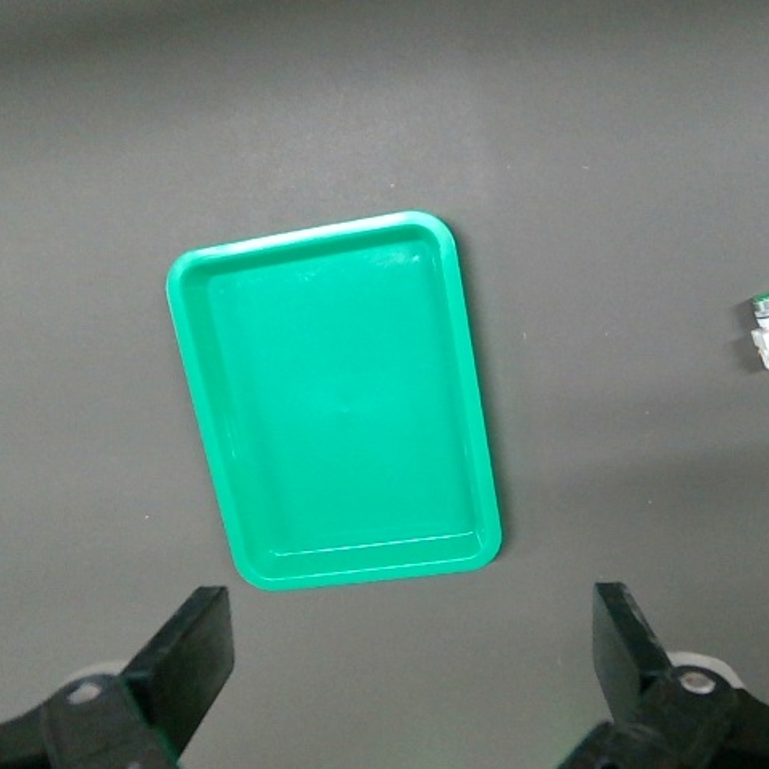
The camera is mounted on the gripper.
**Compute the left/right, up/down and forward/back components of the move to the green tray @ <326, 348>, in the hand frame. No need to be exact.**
Roughly 11 cm to the left, 7 cm up and 42 cm forward.

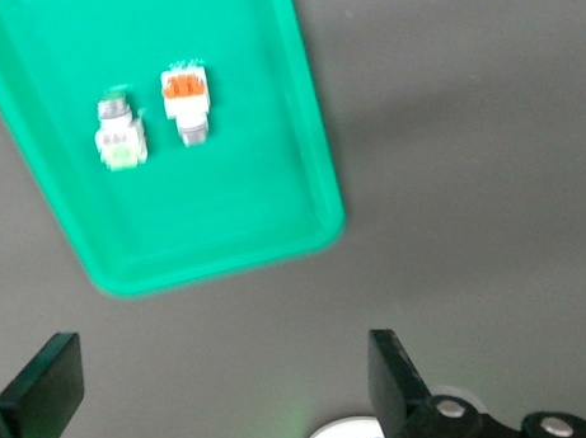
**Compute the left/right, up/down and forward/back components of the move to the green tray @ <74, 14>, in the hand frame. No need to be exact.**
Roughly 14 cm to the left, 18 cm up and 26 cm forward.

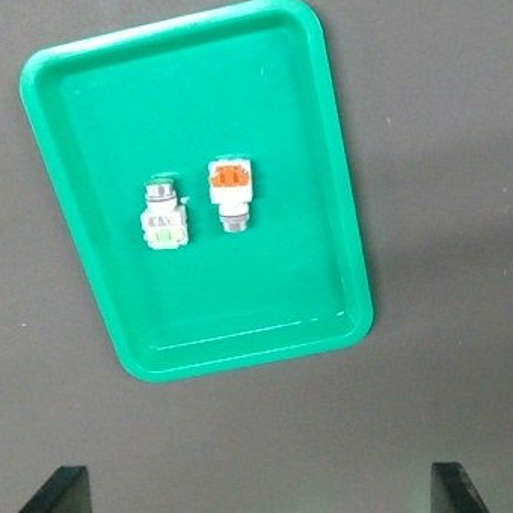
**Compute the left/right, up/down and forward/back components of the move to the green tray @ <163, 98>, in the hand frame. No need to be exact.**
Roughly 11 cm to the left, 20 cm up and 38 cm forward.

